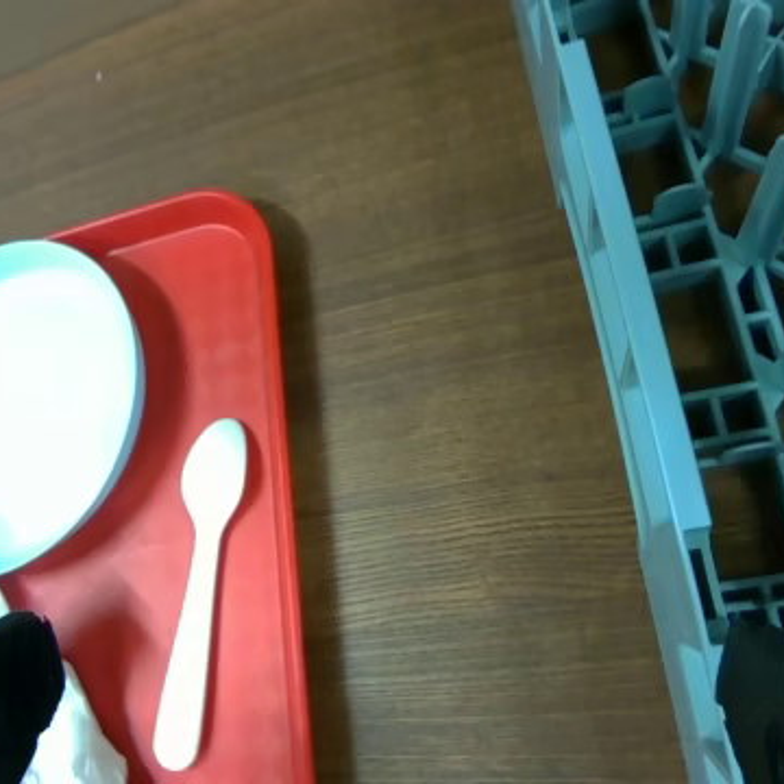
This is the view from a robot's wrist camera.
I'd like the distance from the camera to the light blue plate at <7, 393>. Use centimeters.
39.5cm.
I'd like the distance from the camera to the spoon at <214, 464>. Use centimeters.
33.6cm.
Sideways, where's the light blue plate at <7, 393> compared to the fingertips in centimeters?
Left: 21.3cm.
How far left or right should I steer the arm to line up with the spoon at <214, 464> in centimeters?
Left: 8.2cm.
